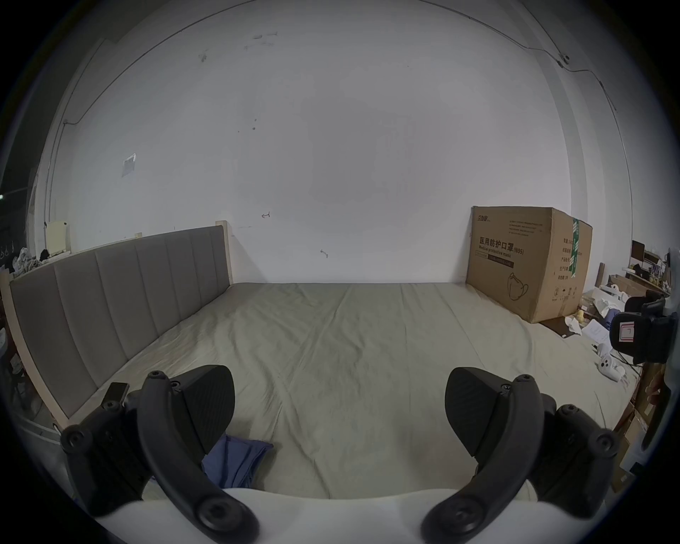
Depth ordering question: the surface at (477, 204) in front of the surface at (384, 326) relative to the camera?
no

distance camera the surface at (500, 368)
Report lengths in inches. Reply in plain English.
Somewhere near 15.6 in.

which is deeper the surface at (503, 254) or the surface at (253, 285)
Reply in plain English.
The more distant is the surface at (253, 285).

distance camera the surface at (279, 193)
Report lengths in inches. Reply in plain English.
That's 41.0 in.

I need to know if the surface at (384, 168) is closer than 80 in to the camera.
yes

